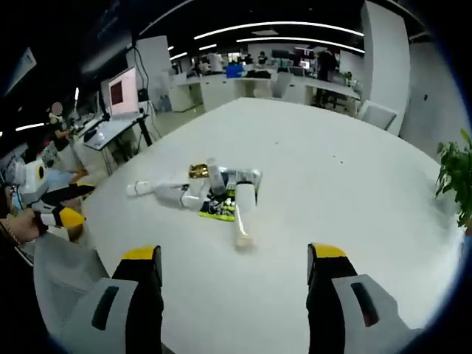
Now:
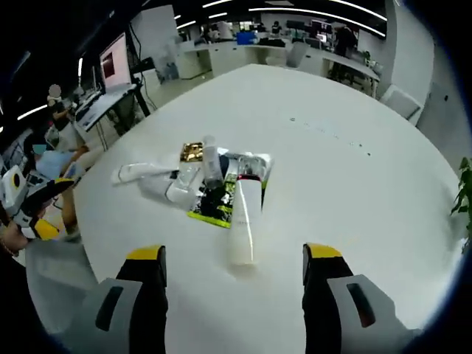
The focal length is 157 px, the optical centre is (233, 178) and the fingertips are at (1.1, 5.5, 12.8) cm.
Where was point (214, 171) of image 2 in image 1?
[218, 181]
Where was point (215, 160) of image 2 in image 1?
[218, 174]
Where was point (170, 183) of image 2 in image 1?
[183, 193]
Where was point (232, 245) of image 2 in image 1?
[236, 233]
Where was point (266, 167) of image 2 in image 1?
[257, 178]
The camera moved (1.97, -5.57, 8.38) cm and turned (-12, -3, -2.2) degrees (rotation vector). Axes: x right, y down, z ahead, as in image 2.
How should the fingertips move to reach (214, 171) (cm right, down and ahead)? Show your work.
Same point in image 1: (218, 181)
Lens distortion: small
With the camera's turn undone = (218, 181) rotated by (12, 3, 2.2) degrees = (227, 147)
Disparity in y = 147 - 171 = -24 px
Pixels from centre = 147 - 178 = -31 px
Depth = (focal length · move down - pixels from centre · move ahead) / disparity = (157 · (-5.57) - (-31) · 8.38) / (-24) = (-874.49 - (-259.78)) / (-24) = -614.71 / (-24) = 25.6 cm
Right of the camera = (x - centre x) · depth / focal length = (214 - 233) · 25.6 / 157 = -3.1 cm
Down from the camera = (y - centre y) · depth / focal length = (171 - 178) · 25.6 / 157 = -1.1 cm
Offset = (right, down, depth) - fingertips = (-3.1, -1.1, 25.6) - (1.1, 5.5, 12.8) = (-4.2, -6.6, 12.8) cm
Between the fingers? no
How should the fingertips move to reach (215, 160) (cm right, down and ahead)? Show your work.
Same point in image 1: (218, 174)
Lens distortion: small
With the camera's turn undone = (218, 174) rotated by (12, 3, 2.2) degrees = (227, 140)
Disparity in y = 140 - 160 = -20 px
Pixels from centre = 140 - 178 = -38 px
Depth = (focal length · move down - pixels from centre · move ahead) / disparity = (157 · (-5.57) - (-38) · 8.38) / (-20) = (-874.49 - (-318.44)) / (-20) = -556.05 / (-20) = 27.8 cm
Right of the camera = (x - centre x) · depth / focal length = (215 - 233) · 27.8 / 157 = -3.2 cm
Down from the camera = (y - centre y) · depth / focal length = (160 - 178) · 27.8 / 157 = -3.2 cm
Offset = (right, down, depth) - fingertips = (-3.2, -3.2, 27.8) - (1.1, 5.5, 12.8) = (-4.3, -8.7, 15.0) cm
Between the fingers? no
